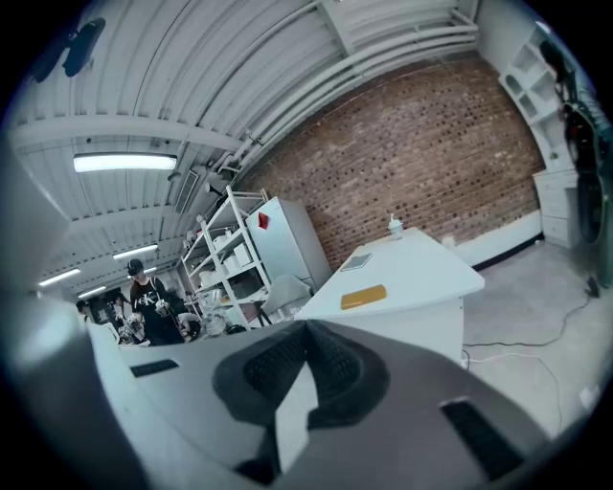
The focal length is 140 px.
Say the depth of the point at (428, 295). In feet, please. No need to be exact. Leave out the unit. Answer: 1
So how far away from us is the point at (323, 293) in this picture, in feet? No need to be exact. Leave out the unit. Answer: 2
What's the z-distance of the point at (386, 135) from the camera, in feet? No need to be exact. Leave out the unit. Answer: 4
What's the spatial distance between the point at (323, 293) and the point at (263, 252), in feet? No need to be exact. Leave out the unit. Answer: 4
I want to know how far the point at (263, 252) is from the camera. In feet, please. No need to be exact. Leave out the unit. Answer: 5
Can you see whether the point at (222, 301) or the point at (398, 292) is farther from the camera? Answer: point at (222, 301)
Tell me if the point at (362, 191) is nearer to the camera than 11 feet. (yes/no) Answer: yes
